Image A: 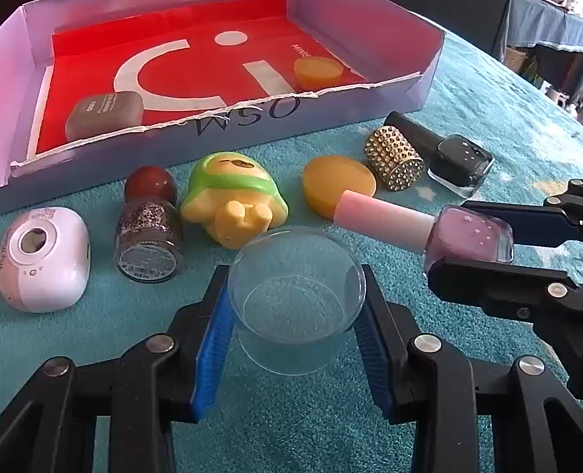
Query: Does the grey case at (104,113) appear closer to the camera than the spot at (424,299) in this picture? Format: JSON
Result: {"value": false}
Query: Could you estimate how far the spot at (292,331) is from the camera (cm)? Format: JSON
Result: {"value_cm": 9.2}
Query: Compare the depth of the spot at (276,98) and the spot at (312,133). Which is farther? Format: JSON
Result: {"value": "spot at (312,133)"}
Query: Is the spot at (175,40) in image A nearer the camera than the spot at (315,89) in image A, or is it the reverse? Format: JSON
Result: {"value": "spot at (315,89) in image A"}
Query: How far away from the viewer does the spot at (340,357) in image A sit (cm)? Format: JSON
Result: {"value_cm": 13.2}
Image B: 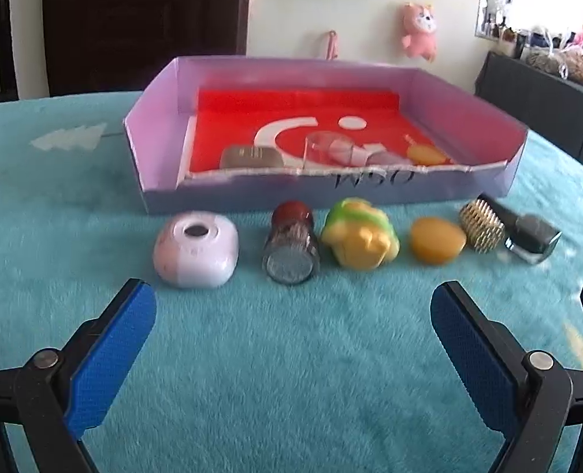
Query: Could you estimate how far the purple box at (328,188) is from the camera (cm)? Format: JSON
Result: {"value_cm": 22.8}
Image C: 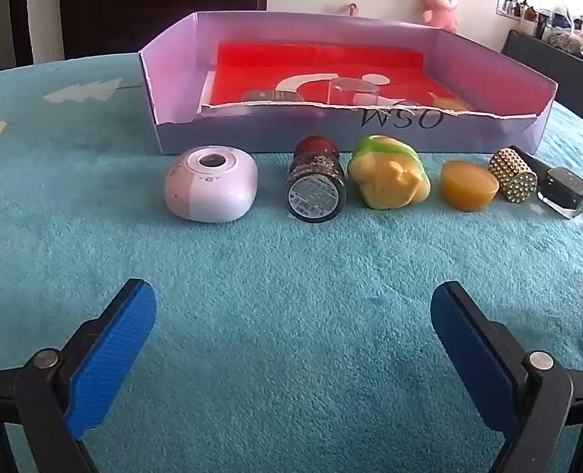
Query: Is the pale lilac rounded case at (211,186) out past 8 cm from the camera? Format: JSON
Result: {"value": true}
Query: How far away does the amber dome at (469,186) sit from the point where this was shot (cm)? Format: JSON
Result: {"value_cm": 17.7}
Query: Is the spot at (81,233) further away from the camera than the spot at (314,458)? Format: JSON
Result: {"value": true}
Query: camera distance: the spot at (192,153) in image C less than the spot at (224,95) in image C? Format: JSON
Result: {"value": true}
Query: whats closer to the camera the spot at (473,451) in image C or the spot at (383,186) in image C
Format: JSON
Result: {"value": "spot at (473,451) in image C"}
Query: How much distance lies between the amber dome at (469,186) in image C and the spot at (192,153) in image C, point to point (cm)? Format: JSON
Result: {"value_cm": 14.9}
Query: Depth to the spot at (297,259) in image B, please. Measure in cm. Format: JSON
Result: {"value_cm": 18.3}
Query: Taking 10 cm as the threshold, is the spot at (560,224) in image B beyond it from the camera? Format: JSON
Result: {"value": true}
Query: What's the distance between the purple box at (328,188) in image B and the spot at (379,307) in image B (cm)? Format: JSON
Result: {"value_cm": 8.6}
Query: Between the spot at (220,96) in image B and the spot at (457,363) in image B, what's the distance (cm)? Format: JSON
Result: {"value_cm": 36.4}
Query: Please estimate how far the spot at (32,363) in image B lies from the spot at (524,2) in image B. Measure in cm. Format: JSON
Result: {"value_cm": 192.9}
